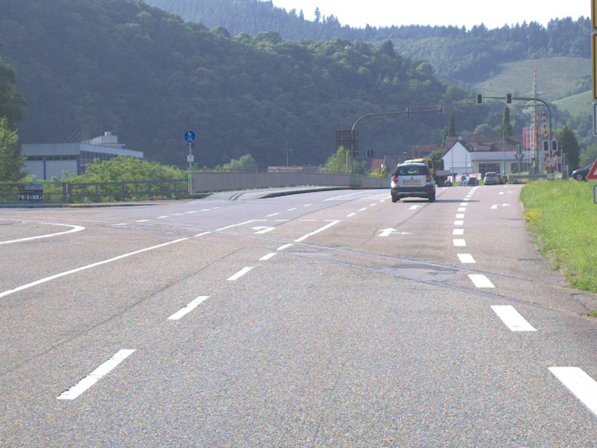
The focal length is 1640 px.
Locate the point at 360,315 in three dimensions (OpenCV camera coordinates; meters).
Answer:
(0.60, 0.89, 16.13)

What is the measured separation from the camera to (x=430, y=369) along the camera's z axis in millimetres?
11949

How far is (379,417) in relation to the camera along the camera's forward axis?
31.6 feet

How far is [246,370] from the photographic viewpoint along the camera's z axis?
11.7 m

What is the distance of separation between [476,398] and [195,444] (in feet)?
7.61

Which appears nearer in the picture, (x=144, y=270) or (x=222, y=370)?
(x=222, y=370)

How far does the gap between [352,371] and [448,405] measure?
165 centimetres

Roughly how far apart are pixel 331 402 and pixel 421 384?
3.50 ft

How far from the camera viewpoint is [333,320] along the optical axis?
1551 cm

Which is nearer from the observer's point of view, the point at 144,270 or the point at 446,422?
the point at 446,422

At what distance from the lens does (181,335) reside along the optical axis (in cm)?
1404

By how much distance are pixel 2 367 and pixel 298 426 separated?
336 centimetres

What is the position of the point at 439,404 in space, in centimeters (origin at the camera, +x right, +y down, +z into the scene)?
(88, 111, 1019)

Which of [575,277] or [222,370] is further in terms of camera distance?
[575,277]

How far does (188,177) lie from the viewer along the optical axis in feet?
250

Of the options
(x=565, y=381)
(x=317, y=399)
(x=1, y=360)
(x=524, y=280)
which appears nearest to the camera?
(x=317, y=399)

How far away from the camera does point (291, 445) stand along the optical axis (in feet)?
28.2

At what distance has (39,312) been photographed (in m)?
15.8

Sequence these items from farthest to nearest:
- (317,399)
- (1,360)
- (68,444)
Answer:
(1,360), (317,399), (68,444)

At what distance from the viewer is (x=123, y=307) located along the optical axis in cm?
1658

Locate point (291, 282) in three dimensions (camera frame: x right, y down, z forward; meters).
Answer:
(-0.09, 0.70, 20.10)

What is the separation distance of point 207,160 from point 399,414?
67915 millimetres

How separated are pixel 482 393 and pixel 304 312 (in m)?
5.88
